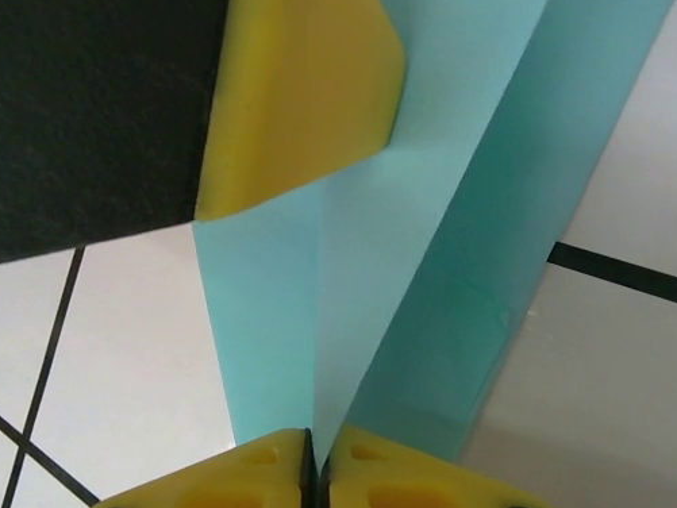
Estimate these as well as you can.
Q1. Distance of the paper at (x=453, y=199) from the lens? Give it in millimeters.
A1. 104

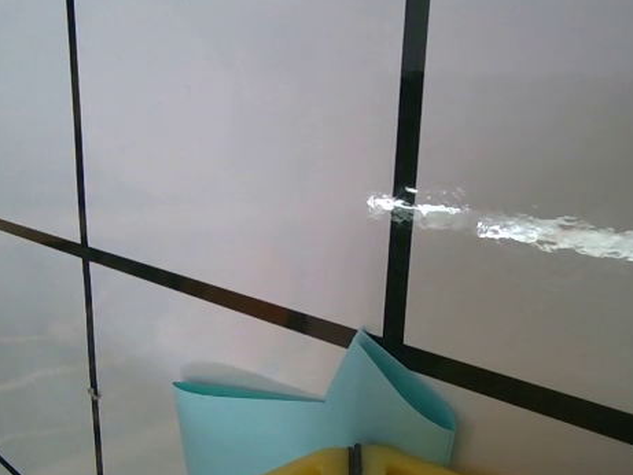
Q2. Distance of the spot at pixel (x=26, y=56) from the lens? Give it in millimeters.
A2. 158

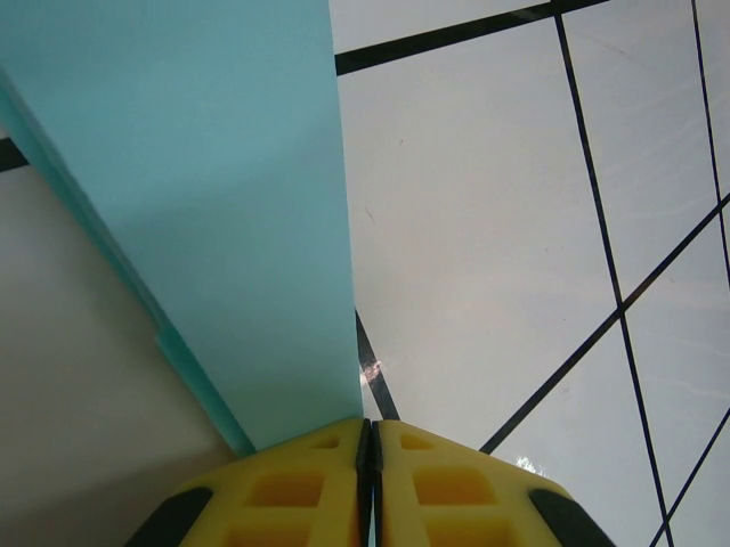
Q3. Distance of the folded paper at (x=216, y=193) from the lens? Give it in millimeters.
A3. 73

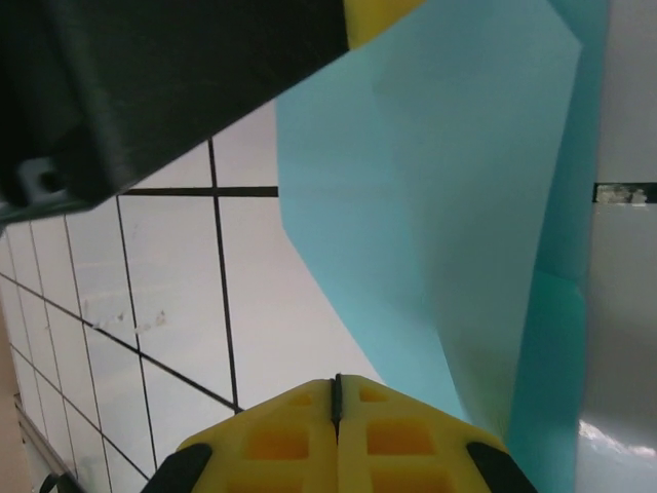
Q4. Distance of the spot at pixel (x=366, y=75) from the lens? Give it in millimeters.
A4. 113

